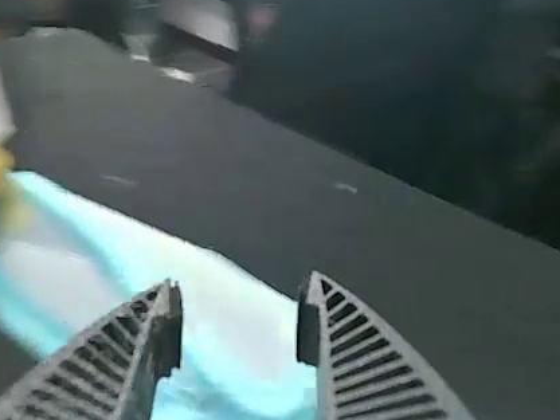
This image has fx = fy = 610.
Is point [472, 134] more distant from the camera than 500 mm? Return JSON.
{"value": true}
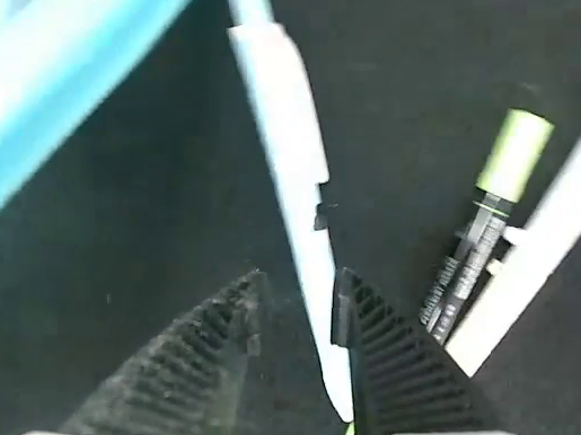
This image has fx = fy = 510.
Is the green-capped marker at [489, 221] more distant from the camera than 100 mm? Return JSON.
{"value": true}
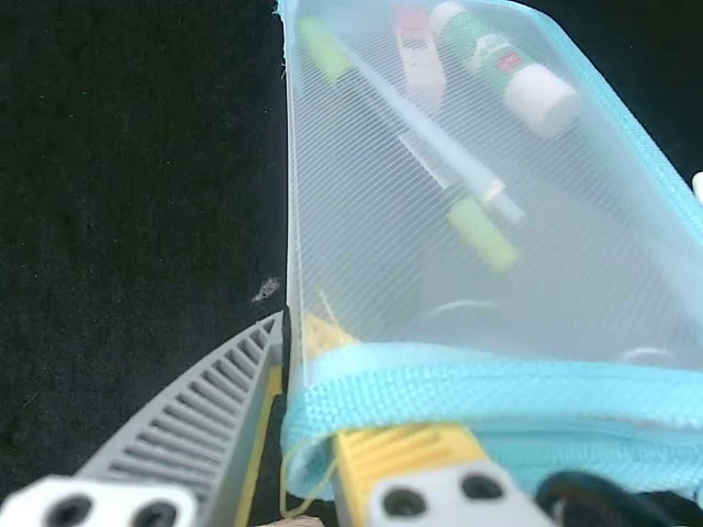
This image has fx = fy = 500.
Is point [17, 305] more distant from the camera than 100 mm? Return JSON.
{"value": true}
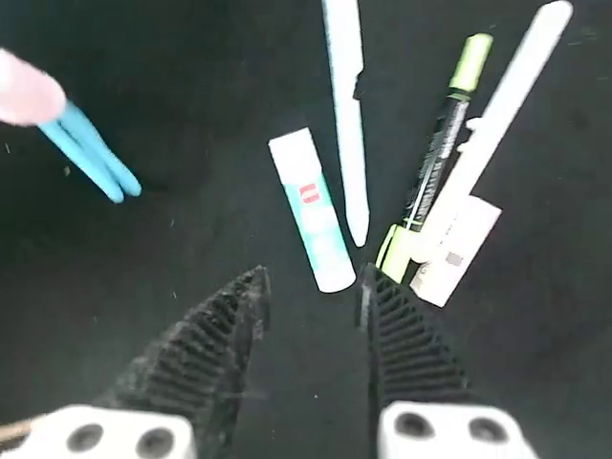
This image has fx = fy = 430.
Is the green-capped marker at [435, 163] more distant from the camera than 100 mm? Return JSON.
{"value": true}
